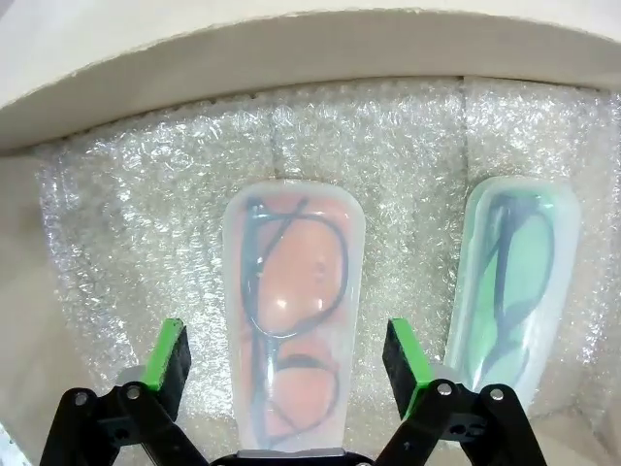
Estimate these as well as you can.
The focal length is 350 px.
Operator: is the surface at (x=536, y=252) further away than 7 centimeters from cam
(A) Yes
(B) No
Robot: A
Operator: How far into the scene is the mint green case at pixel (x=509, y=278), counting from the camera?
(A) 6.9 centimeters
(B) 15.0 centimeters
Robot: B
Operator: camera to the surface at (x=584, y=264) longer than camera to the surface at (x=317, y=79)?
(A) Yes
(B) No
Robot: A
Operator: Out of the surface at (x=419, y=328) and the surface at (x=475, y=267), which one is the farther away?
(A) the surface at (x=475, y=267)
(B) the surface at (x=419, y=328)
Robot: B
Operator: distance camera the surface at (x=217, y=189)
(A) 16.5 centimeters
(B) 27.9 centimeters
(C) 9.8 centimeters
(D) 47.2 centimeters
Robot: A
Operator: What depth does the camera see the surface at (x=448, y=424) at?
(A) 8.6 centimeters
(B) 12.9 centimeters
(C) 19.4 centimeters
(D) 29.1 centimeters
Robot: A
Operator: How far off is the surface at (x=317, y=79) from the mint green case at pixel (x=509, y=278)?
(A) 12.8 centimeters
(B) 27.1 centimeters
Robot: A
